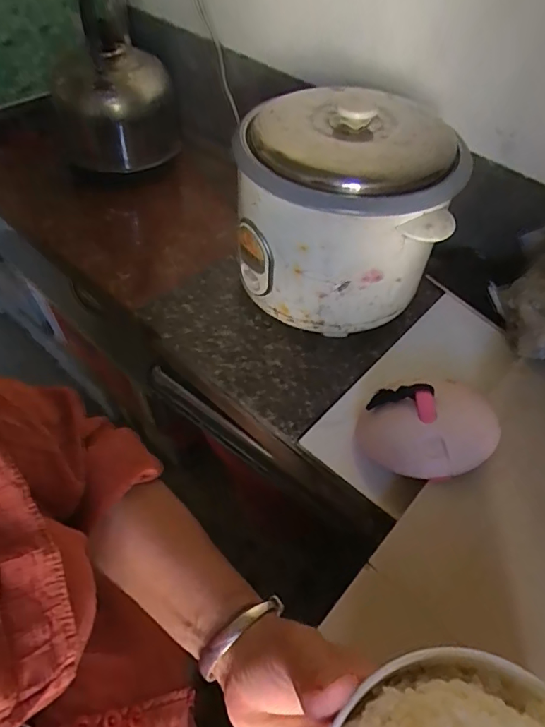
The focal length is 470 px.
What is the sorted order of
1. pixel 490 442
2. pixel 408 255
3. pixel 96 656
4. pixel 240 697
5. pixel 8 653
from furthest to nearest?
pixel 408 255, pixel 490 442, pixel 96 656, pixel 240 697, pixel 8 653

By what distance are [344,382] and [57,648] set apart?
501 millimetres

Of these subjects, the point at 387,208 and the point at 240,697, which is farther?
the point at 387,208

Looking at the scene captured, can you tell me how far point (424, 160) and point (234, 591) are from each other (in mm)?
504

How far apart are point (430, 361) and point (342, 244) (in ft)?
0.711

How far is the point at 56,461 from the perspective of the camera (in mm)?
274

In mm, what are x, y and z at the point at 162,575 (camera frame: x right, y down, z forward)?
(-65, 125, 279)

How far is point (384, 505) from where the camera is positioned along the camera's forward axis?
21.76 inches

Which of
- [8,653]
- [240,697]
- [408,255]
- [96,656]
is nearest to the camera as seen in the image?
[8,653]

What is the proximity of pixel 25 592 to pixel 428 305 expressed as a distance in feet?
2.287

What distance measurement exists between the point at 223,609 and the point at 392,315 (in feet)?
1.726

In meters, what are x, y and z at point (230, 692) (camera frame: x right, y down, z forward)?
(-0.021, 0.168, 0.241)

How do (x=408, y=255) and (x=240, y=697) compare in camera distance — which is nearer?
(x=240, y=697)

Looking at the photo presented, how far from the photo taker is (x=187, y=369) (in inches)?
27.99

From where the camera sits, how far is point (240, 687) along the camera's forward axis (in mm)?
236

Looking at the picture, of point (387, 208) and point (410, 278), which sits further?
point (410, 278)

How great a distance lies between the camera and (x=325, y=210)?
1.756 feet

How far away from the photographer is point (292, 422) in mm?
612

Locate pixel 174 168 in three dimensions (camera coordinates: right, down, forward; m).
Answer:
(-0.203, -0.401, 0.972)

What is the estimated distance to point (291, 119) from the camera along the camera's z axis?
64.0cm

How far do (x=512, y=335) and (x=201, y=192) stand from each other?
2.358 ft

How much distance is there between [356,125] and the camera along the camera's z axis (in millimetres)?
593

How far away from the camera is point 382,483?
0.555 m
